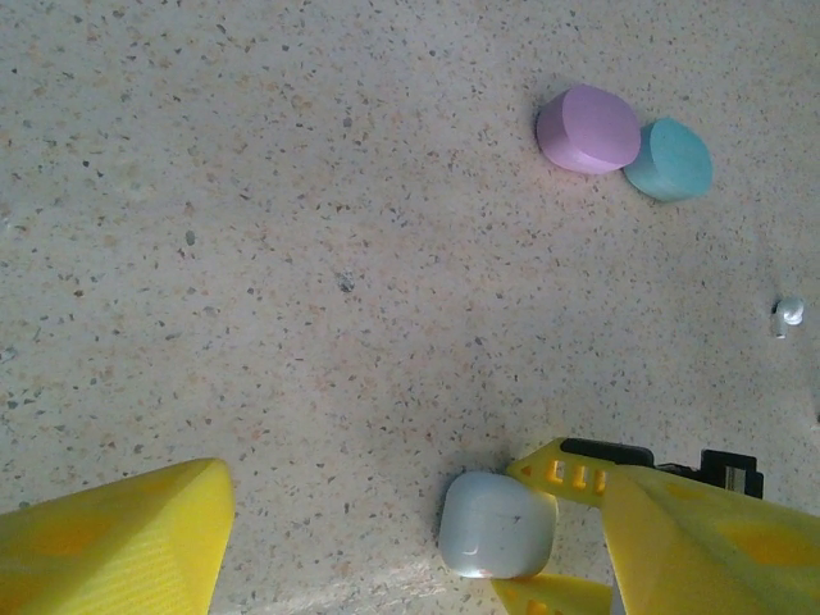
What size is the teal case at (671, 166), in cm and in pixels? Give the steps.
Real size ≈ 4.5 cm
Edge pixels: (657, 199), (689, 129)
Apparent size = √((689 − 657)² + (199 − 129)²) = 77 px
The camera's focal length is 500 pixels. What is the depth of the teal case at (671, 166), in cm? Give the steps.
Distance = focal length × real size ÷ apparent size = 500 × 4.5 ÷ 77 = 29.2 cm
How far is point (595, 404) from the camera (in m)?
0.28
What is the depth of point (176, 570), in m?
0.07
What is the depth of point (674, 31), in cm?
34.0
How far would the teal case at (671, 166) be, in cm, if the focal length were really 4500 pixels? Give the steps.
Distance = focal length × real size ÷ apparent size = 4500 × 4.5 ÷ 77 = 263.0 cm
